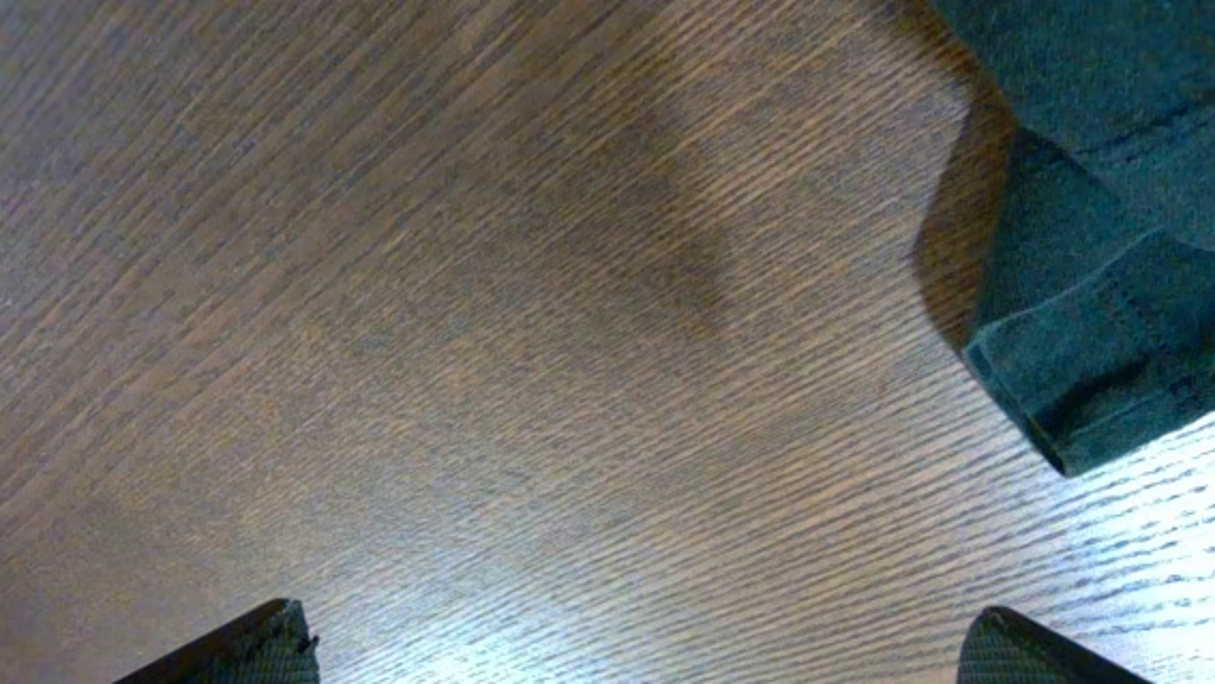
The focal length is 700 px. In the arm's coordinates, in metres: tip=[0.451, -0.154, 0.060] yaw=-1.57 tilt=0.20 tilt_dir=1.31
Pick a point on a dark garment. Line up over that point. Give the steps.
Dark garment: at (1153, 307)
Going straight down, the gripper lands at: (693, 435)
Error right in the picture ≈ 0.082 m
Error up in the picture ≈ 0.035 m
Picture right, in the arm's axes = (cos(yaw), sin(yaw)) = (cos(-1.57), sin(-1.57)) = (0.001, -1.000)
Picture up, in the arm's axes = (-sin(yaw), cos(yaw)) = (1.000, 0.001)
Move = error right · picture right + error up · picture up = 0.082 · (0.001, -1.000) + 0.035 · (1.000, 0.001) = (0.035, -0.082) m
New position = tip + move = (0.451, -0.154) + (0.035, -0.082) = (0.486, -0.236) m
Distance to move = √(0.035² + (-0.082)²) = 0.089 m
Lined up to begin with (within 0.02 m)? 0.089 ≥ 0.02, so no
